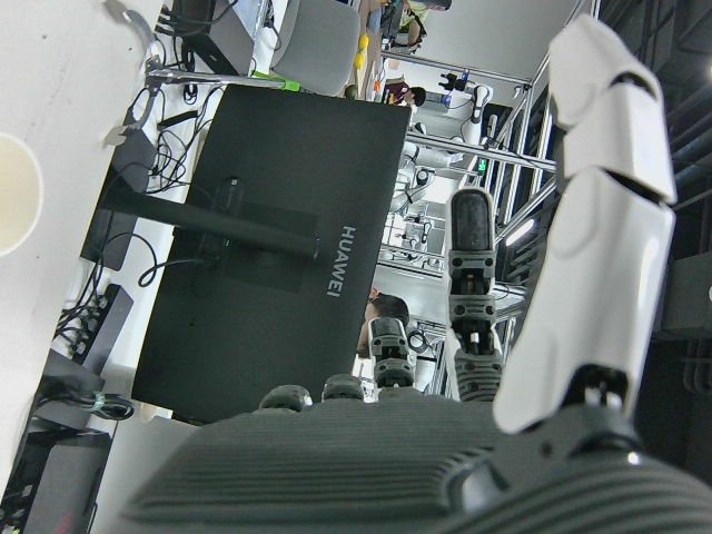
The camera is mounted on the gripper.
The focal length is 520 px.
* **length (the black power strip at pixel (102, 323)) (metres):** 0.131
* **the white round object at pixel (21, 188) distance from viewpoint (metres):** 0.490
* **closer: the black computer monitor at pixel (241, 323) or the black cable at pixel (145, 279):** black computer monitor
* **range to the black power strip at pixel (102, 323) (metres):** 0.801
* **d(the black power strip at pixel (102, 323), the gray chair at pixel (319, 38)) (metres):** 1.501
